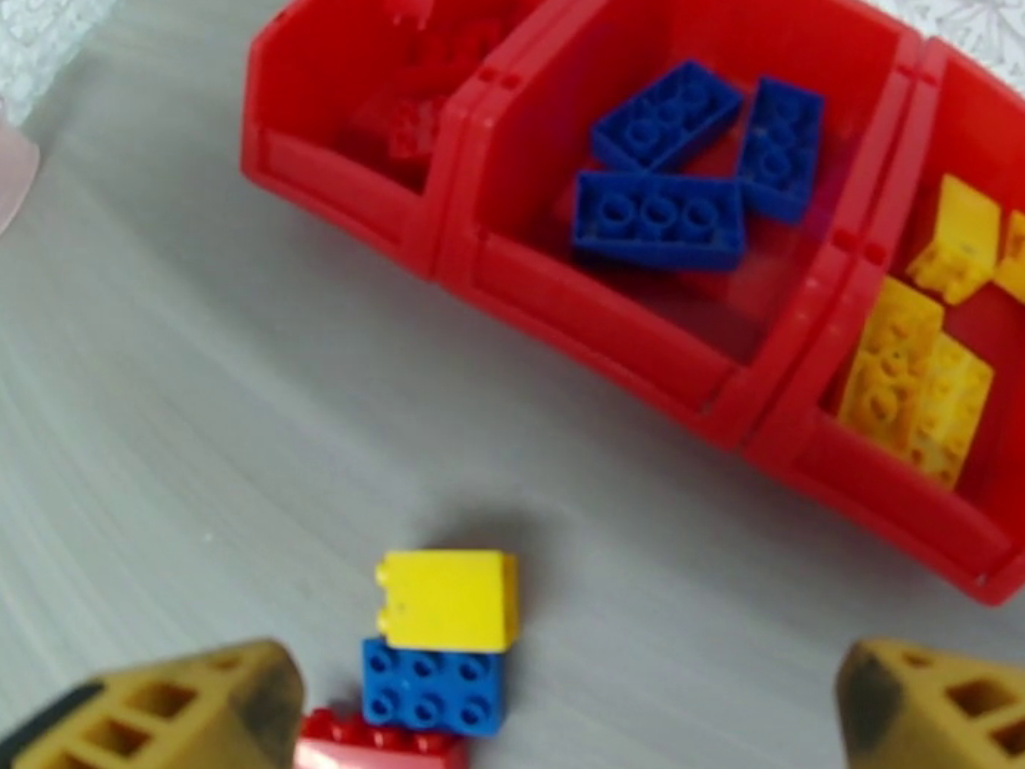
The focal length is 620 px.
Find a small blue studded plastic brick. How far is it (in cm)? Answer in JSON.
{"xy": [669, 223], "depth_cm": 22.2}
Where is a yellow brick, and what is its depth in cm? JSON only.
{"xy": [448, 598], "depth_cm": 18.3}
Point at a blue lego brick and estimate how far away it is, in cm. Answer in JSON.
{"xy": [673, 120], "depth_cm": 23.9}
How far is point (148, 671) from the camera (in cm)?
6.7
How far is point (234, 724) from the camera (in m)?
0.067
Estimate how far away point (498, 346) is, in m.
0.238
